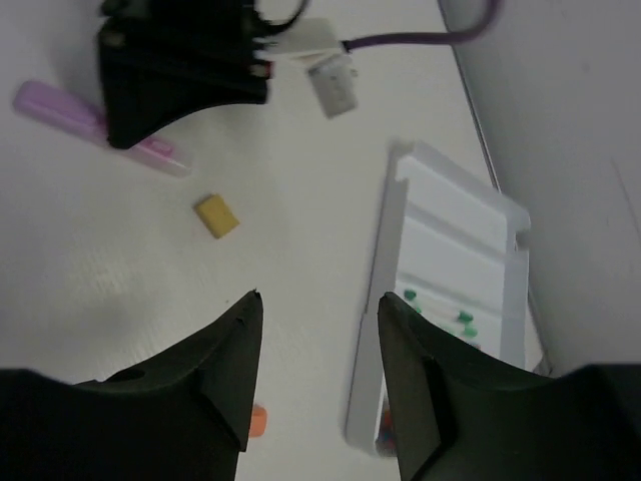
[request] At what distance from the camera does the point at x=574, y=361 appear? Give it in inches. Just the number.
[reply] 26.4
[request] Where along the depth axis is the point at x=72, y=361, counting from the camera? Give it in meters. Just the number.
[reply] 0.265
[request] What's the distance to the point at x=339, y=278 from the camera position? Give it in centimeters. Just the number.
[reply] 40.6
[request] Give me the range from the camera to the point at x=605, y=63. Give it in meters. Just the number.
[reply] 0.511
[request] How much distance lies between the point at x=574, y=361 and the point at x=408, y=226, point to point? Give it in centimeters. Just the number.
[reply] 44.2
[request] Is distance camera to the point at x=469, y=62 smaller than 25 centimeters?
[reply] No
